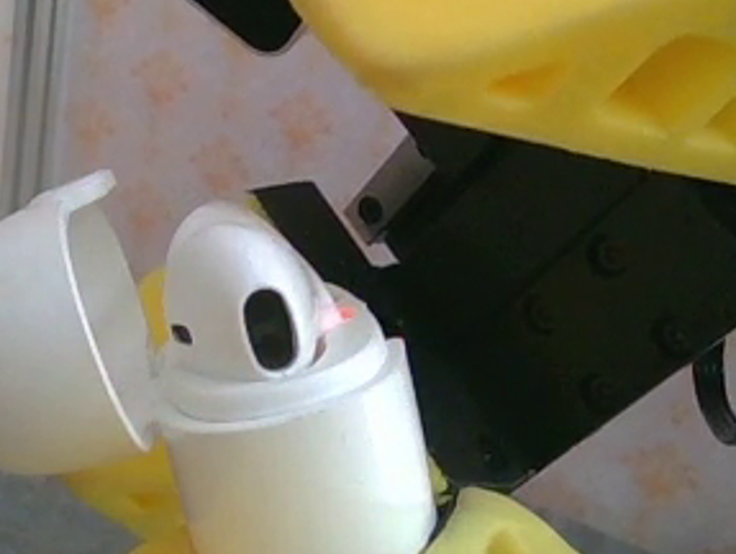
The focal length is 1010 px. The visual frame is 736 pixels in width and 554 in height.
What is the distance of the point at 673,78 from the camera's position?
0.290ft

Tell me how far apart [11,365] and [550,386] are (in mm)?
108

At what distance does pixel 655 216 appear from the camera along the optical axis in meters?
0.146

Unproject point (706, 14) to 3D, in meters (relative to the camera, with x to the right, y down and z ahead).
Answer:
(0.026, -0.020, 0.078)

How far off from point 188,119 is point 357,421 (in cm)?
83.4

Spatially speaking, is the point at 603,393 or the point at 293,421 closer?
the point at 293,421

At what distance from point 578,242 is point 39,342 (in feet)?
0.335

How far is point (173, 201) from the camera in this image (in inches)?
35.88

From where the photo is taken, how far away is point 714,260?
142 mm

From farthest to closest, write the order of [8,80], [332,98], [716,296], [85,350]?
[8,80] → [332,98] → [716,296] → [85,350]

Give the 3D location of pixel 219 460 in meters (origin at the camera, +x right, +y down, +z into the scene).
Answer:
(-0.011, 0.013, 0.072)

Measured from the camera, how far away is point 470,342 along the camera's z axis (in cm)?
17.1

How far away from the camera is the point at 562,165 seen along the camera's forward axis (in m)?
0.155

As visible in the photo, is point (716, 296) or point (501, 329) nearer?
point (716, 296)

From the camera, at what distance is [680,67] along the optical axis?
0.288ft

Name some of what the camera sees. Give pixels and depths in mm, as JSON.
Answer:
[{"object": "white earbud", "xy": [247, 311], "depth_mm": 73}, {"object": "white charging case", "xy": [293, 470], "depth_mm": 72}]

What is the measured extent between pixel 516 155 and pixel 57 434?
0.343 ft

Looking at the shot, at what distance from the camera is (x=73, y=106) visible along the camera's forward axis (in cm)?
92.3
